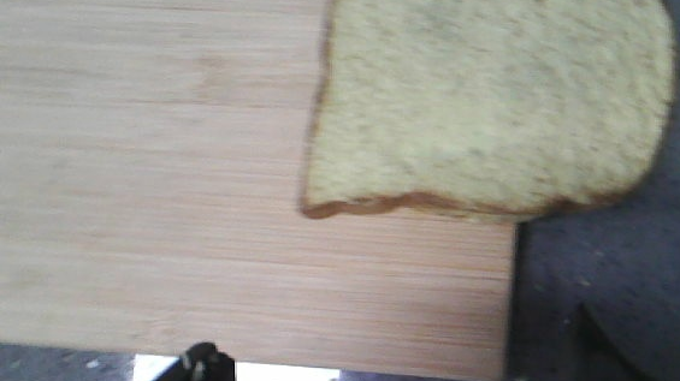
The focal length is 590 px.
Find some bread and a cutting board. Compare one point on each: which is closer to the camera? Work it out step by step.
Bread: pixel (498, 83), depth ≈ 23.9 cm
Cutting board: pixel (161, 65), depth ≈ 27.7 cm
Comparison: 23.9 < 27.7
Answer: bread
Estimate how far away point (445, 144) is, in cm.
23.7
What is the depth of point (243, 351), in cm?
25.1
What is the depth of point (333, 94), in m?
0.250
